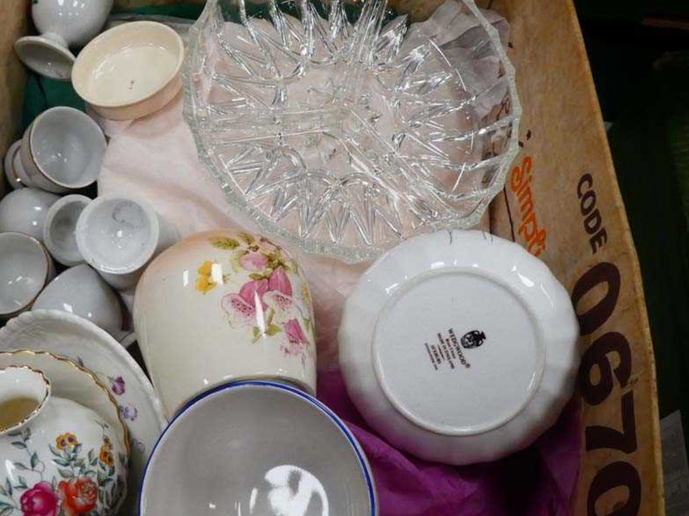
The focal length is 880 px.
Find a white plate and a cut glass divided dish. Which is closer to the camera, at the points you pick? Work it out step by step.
White plate: at (459, 347), depth ≈ 47.2 cm
Cut glass divided dish: at (349, 97), depth ≈ 59.1 cm
Compare the depths: 47.2 < 59.1
Closer to the camera: white plate
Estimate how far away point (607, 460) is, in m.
0.456
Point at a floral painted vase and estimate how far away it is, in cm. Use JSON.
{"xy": [32, 472], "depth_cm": 42.7}
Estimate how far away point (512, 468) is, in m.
0.510
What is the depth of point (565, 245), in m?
0.520
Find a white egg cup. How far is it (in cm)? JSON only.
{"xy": [63, 17], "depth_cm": 60.6}
